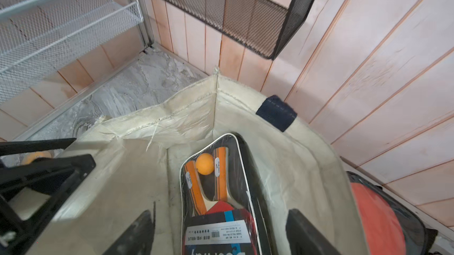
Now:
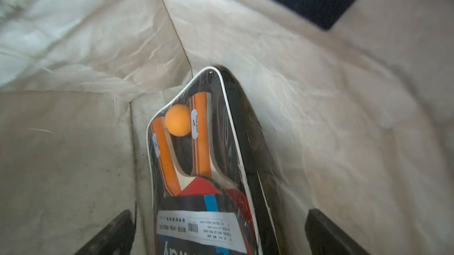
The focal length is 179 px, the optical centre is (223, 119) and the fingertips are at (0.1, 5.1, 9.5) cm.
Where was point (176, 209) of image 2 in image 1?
[202, 224]
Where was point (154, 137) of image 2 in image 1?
[187, 175]
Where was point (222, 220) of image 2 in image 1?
[236, 226]
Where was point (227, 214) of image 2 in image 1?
[239, 221]
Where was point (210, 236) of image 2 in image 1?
[228, 237]
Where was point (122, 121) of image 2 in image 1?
[162, 162]
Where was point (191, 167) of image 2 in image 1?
[213, 195]
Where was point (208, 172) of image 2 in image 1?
[225, 198]
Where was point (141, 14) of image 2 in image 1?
[206, 109]
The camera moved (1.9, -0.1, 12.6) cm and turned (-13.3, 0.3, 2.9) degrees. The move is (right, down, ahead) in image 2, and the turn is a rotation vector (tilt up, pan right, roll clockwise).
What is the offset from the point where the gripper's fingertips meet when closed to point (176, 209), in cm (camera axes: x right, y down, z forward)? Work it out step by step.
Same point in image 1: (202, 224)
Lens distortion: small, but non-square pixels can throw off triangulation
Estimated depth ≈ 17.7 cm
Right of the camera ≈ -4.7 cm
Down from the camera ≈ 8.4 cm
From the fingertips = (right, down, depth) − fingertips = (-4.7, 8.4, 17.7) − (0.1, 5.1, 9.5) = (-4.8, 3.3, 8.2) cm
If I closed now, would that point be between the fingertips? no
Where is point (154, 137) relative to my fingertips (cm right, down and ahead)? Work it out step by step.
Same point in image 1: (187, 175)
Lens distortion: small
With the camera's turn undone = (187, 175) rotated by (13.3, -0.3, -2.9) degrees = (189, 133)
Disparity in x = 189 − 154 = 35 px
Pixels from centre = 189 − 223 = -34 px
Depth = (focal length × move right − pixels from centre × move ahead) / disparity = (179 × 1.9 − (-34) × 12.6) / 35 = (340.1 − (-428.4)) / 35 = 768.5 / 35 = 22.0 cm
Right of the camera = (x − centre x) × depth / focal length = (154 − 223) × 22.0 / 179 = -8.5 cm
Down from the camera = (y − centre y) × depth / focal length = (137 − 119) × 22.0 / 179 = 2.2 cm
From the fingertips = (right, down, depth) − fingertips = (-8.5, 2.2, 22.0) − (0.1, 5.1, 9.5) = (-8.6, -2.9, 12.5) cm
If I closed now, would that point be between the fingertips? no
